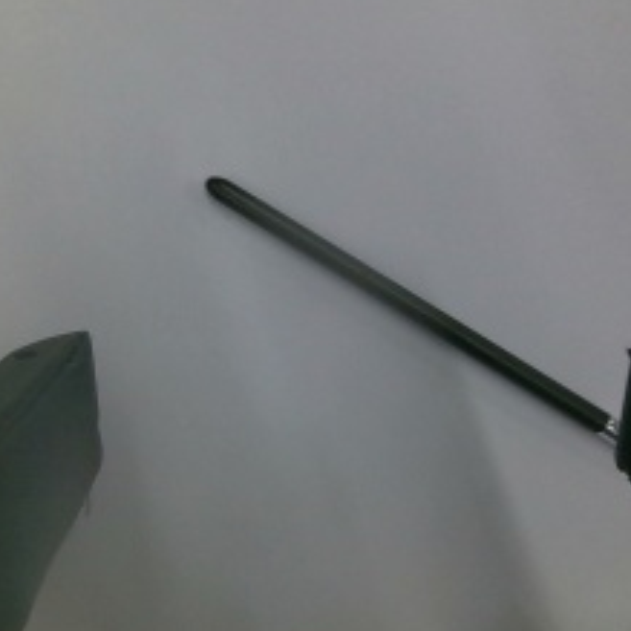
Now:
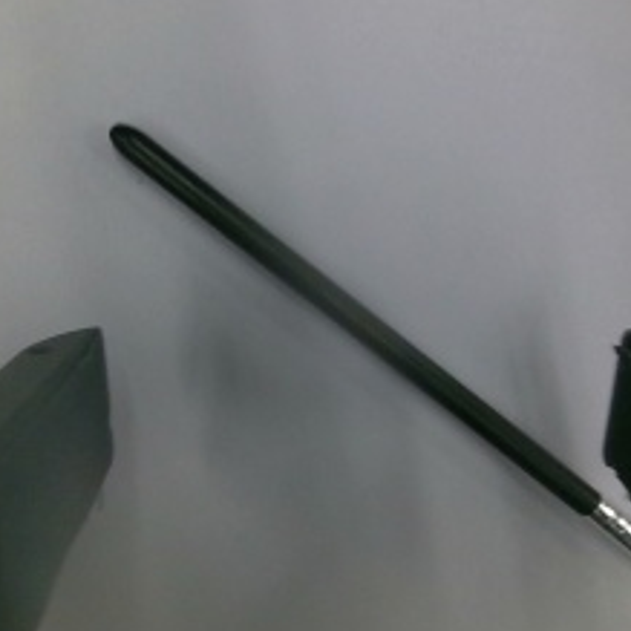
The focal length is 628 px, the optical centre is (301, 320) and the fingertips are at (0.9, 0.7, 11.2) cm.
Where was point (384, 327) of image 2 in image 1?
[431, 307]
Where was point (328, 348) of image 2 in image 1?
[379, 327]
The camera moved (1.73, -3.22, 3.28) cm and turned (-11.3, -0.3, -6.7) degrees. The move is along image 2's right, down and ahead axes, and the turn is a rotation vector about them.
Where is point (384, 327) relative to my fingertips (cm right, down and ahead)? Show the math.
In image 1: (431, 307)
Lens distortion: small
Without the rotation = (431, 307) rotated by (11.3, 0.3, 6.7) degrees = (445, 197)
Disparity in y = 197 - 327 = -130 px
Pixels from centre = 197 - 320 = -123 px
Depth = (focal length * move down - pixels from centre * move ahead) / disparity = (628 * (-3.22) - (-123) * 3.28) / (-130) = (-2022.16 - (-403.44)) / (-130) = -1618.72 / (-130) = 12.5 cm
Right of the camera = (x - centre x) * depth / focal length = (384 - 301) * 12.5 / 628 = 1.7 cm
Down from the camera = (y - centre y) * depth / focal length = (327 - 320) * 12.5 / 628 = 0.1 cm
Offset = (right, down, depth) - fingertips = (1.7, 0.1, 12.5) - (0.9, 0.7, 11.2) = (0.8, -0.6, 1.3) cm
If I closed now, would that point be between the fingertips? maybe
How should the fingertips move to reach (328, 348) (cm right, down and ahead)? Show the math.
In image 1: (379, 327)
Lens distortion: small
Without the rotation = (379, 327) rotated by (11.3, 0.3, 6.7) degrees = (390, 212)
Disparity in y = 212 - 348 = -136 px
Pixels from centre = 212 - 320 = -108 px
Depth = (focal length * move down - pixels from centre * move ahead) / disparity = (628 * (-3.22) - (-108) * 3.28) / (-136) = (-2022.16 - (-354.24)) / (-136) = -1667.92 / (-136) = 12.3 cm
Right of the camera = (x - centre x) * depth / focal length = (328 - 301) * 12.3 / 628 = 0.5 cm
Down from the camera = (y - centre y) * depth / focal length = (348 - 320) * 12.3 / 628 = 0.5 cm
Offset = (right, down, depth) - fingertips = (0.5, 0.5, 12.3) - (0.9, 0.7, 11.2) = (-0.4, -0.2, 1.1) cm
If I closed now, would that point be between the fingertips? maybe
